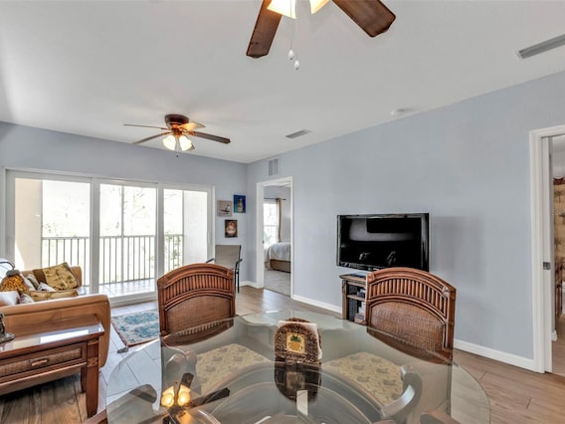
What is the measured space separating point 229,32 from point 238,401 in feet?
7.53

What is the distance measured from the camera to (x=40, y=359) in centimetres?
177

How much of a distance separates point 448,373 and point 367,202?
2645 mm

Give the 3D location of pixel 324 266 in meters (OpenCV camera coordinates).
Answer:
(0.65, 0.84, 4.48)

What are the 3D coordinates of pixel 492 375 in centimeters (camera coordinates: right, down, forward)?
(182, 142, 257)

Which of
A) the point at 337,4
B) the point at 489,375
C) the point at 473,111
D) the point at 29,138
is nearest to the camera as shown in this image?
the point at 337,4

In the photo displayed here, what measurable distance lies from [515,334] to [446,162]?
5.88 feet

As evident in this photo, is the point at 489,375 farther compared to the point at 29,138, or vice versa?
the point at 29,138

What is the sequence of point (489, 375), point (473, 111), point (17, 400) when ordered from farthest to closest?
1. point (473, 111)
2. point (489, 375)
3. point (17, 400)

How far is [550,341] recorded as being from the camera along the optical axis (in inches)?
102

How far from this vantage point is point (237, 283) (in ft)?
18.2

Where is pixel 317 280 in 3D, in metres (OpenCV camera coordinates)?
(0.55, 1.08, 4.57)

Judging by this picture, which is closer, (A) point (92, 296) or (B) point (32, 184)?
(A) point (92, 296)

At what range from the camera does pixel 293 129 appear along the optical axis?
4.01 m

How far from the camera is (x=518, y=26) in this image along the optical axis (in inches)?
77.0

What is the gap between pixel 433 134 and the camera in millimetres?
3371

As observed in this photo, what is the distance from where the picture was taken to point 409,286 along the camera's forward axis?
1.84 metres

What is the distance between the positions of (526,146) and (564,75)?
2.01 ft

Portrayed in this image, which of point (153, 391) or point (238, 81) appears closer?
point (153, 391)

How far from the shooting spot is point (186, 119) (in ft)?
10.8

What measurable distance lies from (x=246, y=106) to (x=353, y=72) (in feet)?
4.05

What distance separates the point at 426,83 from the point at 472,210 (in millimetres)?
1378

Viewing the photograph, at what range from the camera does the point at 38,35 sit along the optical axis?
190 centimetres
